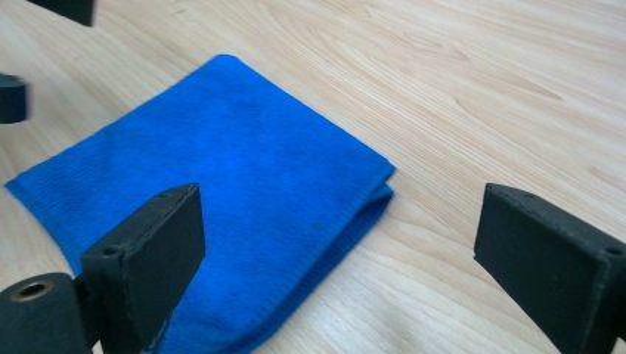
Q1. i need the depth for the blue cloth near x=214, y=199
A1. About 168 mm.

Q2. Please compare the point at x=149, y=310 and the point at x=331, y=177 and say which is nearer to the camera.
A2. Looks like the point at x=149, y=310.

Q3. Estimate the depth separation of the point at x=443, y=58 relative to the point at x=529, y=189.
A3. The point at x=443, y=58 is farther by 74 mm.

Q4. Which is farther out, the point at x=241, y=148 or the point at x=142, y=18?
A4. The point at x=142, y=18, I'd say.

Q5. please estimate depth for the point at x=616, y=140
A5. The camera is 206 mm from the point at x=616, y=140.

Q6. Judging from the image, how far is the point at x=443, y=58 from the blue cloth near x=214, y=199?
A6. Straight line: 213 mm.

